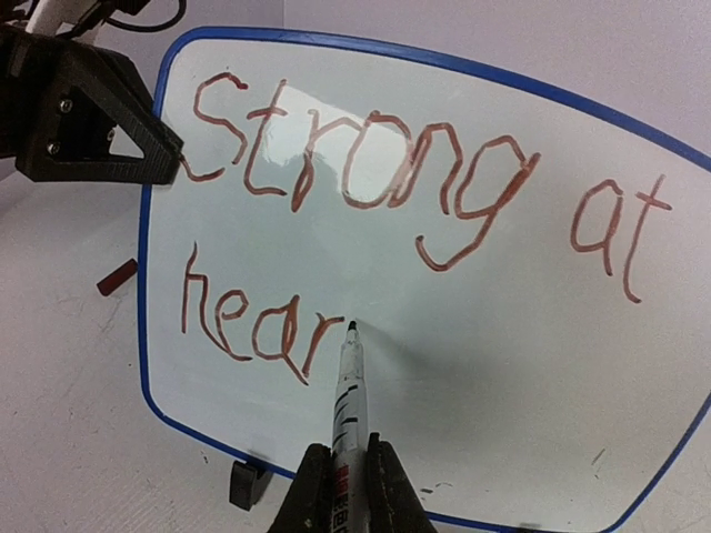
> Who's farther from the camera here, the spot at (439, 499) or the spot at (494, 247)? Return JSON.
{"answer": "spot at (439, 499)"}
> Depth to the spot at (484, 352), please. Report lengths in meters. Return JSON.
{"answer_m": 0.142}
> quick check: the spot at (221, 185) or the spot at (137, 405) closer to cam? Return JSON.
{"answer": "spot at (221, 185)"}
